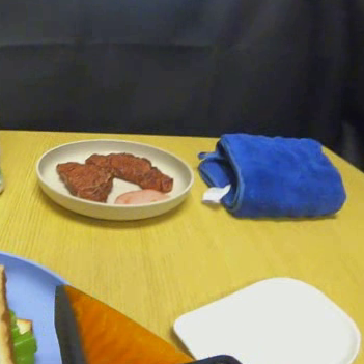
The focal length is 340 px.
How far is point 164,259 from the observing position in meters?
0.345

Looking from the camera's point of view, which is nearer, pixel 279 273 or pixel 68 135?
pixel 279 273

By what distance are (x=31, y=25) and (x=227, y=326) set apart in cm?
68.2

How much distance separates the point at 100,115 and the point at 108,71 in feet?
0.366

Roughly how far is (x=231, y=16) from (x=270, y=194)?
520 millimetres

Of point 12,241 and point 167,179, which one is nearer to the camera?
point 12,241

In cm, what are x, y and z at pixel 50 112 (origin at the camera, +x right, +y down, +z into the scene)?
(-27.6, -17.3, 67.4)

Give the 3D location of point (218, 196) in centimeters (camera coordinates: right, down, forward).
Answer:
(5.1, 2.2, 46.9)

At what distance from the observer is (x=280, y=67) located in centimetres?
81.8

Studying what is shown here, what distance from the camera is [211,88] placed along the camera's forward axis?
77.6 centimetres

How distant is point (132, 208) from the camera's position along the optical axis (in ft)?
1.222

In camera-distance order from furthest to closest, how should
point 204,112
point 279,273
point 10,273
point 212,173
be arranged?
point 204,112 > point 212,173 > point 279,273 > point 10,273

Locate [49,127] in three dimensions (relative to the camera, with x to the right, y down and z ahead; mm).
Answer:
(-284, -138, 688)

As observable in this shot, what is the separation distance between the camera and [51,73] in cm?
63.8

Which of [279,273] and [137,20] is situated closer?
[279,273]

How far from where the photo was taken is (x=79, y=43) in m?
0.631

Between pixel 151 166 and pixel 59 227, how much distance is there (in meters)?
0.194

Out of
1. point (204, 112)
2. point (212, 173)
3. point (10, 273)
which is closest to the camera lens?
point (10, 273)

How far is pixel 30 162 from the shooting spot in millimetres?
497

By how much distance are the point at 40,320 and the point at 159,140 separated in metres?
0.507

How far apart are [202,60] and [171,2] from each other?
0.162 meters

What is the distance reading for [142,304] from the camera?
28.1cm

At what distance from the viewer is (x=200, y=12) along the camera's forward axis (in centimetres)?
69.0
